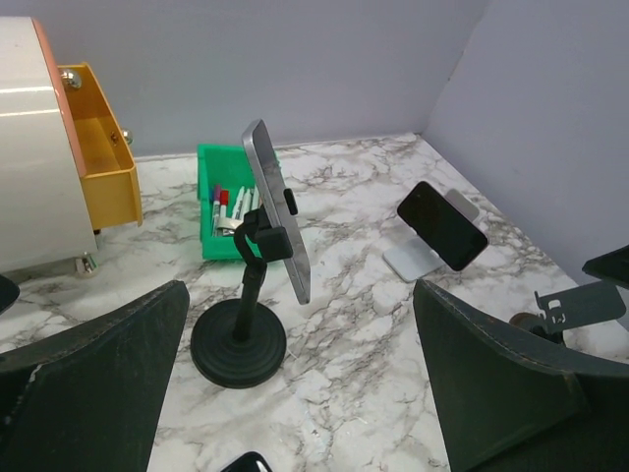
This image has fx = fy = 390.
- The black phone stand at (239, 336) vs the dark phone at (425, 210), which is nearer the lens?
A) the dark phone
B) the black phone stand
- B
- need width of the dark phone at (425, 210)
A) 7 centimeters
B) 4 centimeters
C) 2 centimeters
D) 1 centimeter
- A
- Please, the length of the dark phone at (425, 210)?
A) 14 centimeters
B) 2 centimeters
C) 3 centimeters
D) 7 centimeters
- A
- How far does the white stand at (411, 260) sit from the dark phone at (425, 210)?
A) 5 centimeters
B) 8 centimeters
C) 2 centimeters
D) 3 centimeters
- B
